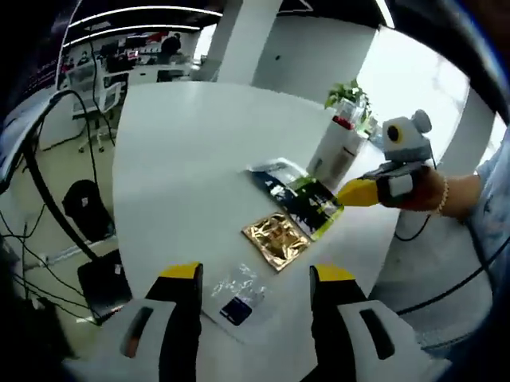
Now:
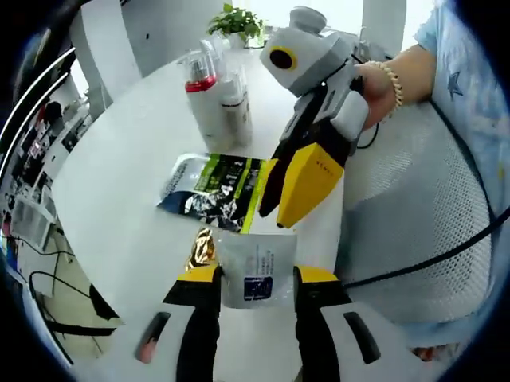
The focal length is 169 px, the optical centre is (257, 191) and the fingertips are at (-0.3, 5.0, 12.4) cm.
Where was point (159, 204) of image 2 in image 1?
[248, 172]
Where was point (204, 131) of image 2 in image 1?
[319, 155]
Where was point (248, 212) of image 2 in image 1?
[320, 228]
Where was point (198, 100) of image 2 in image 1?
[335, 131]
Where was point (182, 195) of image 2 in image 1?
[274, 180]
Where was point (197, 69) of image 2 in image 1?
[349, 111]
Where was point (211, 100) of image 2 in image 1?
[341, 139]
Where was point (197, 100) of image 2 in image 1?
[334, 131]
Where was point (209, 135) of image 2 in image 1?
[321, 161]
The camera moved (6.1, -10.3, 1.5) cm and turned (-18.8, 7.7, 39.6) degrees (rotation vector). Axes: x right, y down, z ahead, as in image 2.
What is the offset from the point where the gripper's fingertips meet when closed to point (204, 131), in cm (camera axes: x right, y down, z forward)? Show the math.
In image 1: (319, 155)
Lens distortion: small
Without the rotation = (319, 155) rotated by (18.8, -7.7, -39.6) degrees = (242, 67)
Shift in y = 67 - 131 = -64 px
Pixels from centre = 67 - 191 = -124 px
Depth = (focal length * move down - pixels from centre * move ahead) / shift = (169 * (-10.3) - (-124) * 1.5) / (-64) = (-1740.7 - (-186)) / (-64) = -1554.7 / (-64) = 24.3 cm
Right of the camera ~ -8.3 cm
Down from the camera ~ -9.2 cm
Offset = (right, down, depth) - fingertips = (-8.3, -9.2, 24.3) - (-0.3, 5.0, 12.4) = (-8.0, -14.2, 11.9) cm
Between the fingers? no
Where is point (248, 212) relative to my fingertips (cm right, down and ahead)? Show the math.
In image 1: (320, 228)
Lens distortion: small
Without the rotation = (320, 228) rotated by (18.8, -7.7, -39.6) degrees = (288, 136)
Shift in y = 136 - 212 = -76 px
Pixels from centre = 136 - 191 = -55 px
Depth = (focal length * move down - pixels from centre * move ahead) / shift = (169 * (-10.3) - (-55) * 1.5) / (-76) = (-1740.7 - (-82.5)) / (-76) = -1658.2 / (-76) = 21.8 cm
Right of the camera ~ -1.3 cm
Down from the camera ~ 2.8 cm
Offset = (right, down, depth) - fingertips = (-1.3, 2.8, 21.8) - (-0.3, 5.0, 12.4) = (-1.0, -2.2, 9.4) cm
Between the fingers? no
